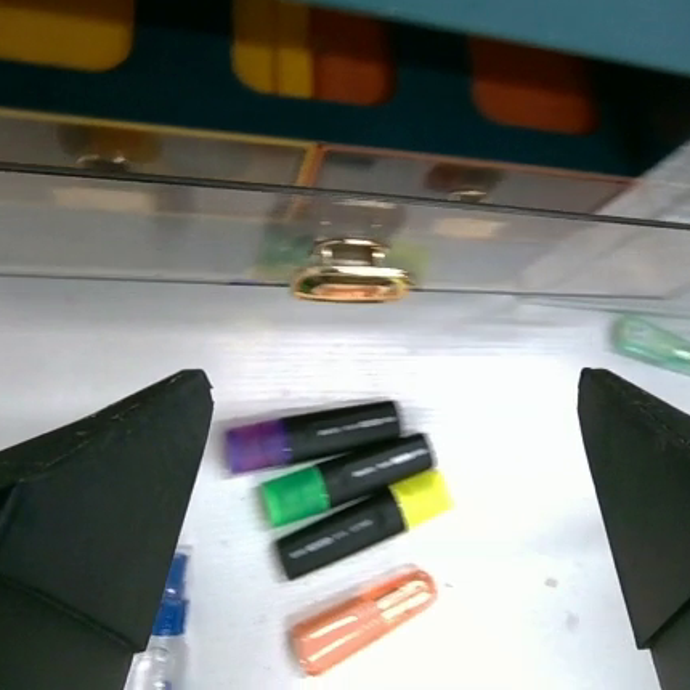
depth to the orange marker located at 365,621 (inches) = 13.6
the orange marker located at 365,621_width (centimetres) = 2.4
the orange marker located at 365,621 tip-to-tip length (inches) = 3.4
